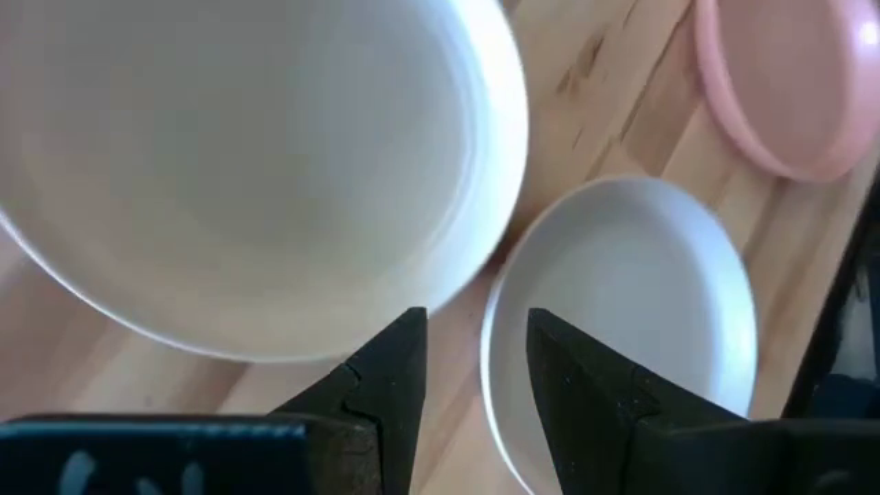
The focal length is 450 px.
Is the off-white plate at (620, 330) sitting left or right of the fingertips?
right
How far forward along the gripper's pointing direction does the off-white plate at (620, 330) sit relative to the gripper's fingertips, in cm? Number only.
13.1
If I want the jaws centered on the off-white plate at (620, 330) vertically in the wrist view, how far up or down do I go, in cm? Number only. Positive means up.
-7.6
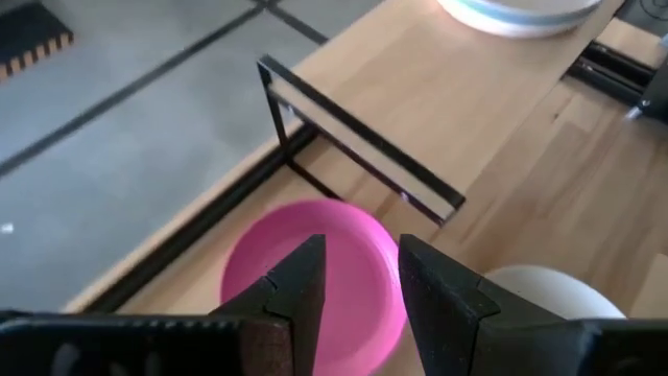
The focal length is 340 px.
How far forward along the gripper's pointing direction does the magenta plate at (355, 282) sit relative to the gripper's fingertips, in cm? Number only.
21.9
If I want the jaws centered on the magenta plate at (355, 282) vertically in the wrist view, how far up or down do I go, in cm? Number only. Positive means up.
-16.6
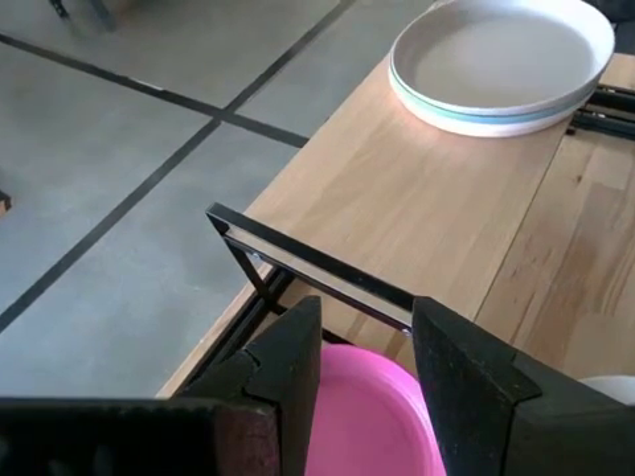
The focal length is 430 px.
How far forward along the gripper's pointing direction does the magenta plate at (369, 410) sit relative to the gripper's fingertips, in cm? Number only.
21.4
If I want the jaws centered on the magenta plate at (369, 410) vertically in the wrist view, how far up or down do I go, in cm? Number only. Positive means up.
-21.9
